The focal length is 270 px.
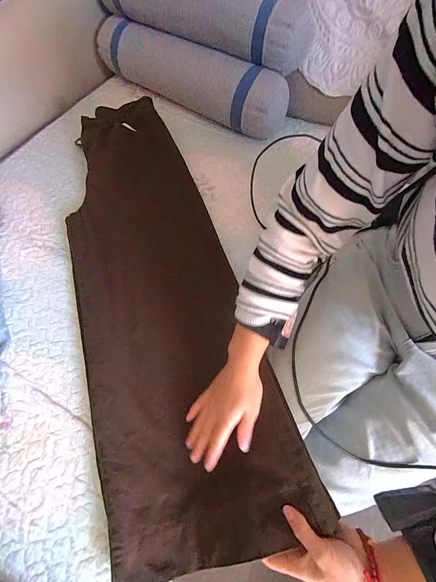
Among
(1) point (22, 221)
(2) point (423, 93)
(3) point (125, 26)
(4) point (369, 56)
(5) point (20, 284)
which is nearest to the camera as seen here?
(2) point (423, 93)

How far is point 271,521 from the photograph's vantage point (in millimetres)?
329

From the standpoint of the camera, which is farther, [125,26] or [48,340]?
[125,26]

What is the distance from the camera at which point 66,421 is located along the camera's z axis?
0.42 m

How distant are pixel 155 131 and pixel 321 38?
475mm

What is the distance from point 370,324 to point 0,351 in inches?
24.19

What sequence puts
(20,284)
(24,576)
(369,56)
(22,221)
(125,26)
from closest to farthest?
(24,576)
(20,284)
(22,221)
(369,56)
(125,26)

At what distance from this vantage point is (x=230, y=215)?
59.3 centimetres

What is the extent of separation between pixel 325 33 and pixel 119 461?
100.8cm

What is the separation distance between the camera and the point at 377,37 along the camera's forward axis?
0.63m

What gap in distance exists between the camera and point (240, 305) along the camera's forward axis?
0.37 metres

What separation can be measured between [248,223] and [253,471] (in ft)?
1.47

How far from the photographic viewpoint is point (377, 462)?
40.6 centimetres

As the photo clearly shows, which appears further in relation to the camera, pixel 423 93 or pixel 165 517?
pixel 165 517

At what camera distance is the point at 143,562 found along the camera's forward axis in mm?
343

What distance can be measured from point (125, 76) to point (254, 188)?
550 mm

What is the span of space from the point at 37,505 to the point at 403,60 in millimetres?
628

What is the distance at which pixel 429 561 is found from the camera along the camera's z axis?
271mm

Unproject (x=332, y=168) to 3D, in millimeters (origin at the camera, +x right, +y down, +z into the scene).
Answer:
(109, -116, 255)

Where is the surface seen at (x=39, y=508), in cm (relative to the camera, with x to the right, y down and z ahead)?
(-25.3, 30.9, 38.0)

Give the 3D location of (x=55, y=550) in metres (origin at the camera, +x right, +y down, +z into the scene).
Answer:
(-0.221, 0.353, 0.363)

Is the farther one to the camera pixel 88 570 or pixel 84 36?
pixel 84 36

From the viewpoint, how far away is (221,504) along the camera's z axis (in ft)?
1.17
